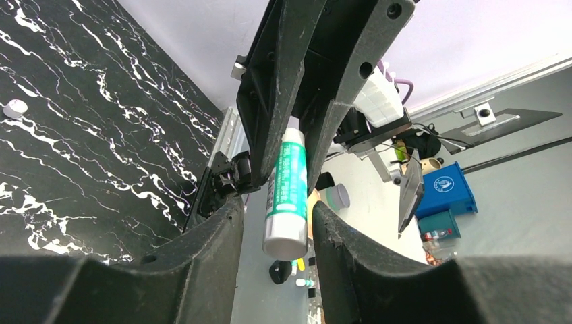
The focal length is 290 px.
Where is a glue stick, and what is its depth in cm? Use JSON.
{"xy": [284, 244], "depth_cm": 12.0}
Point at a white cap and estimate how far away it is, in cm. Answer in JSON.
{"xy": [17, 107], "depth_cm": 40.2}
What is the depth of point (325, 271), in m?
0.10
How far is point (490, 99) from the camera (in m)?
0.79
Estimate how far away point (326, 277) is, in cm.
9.9
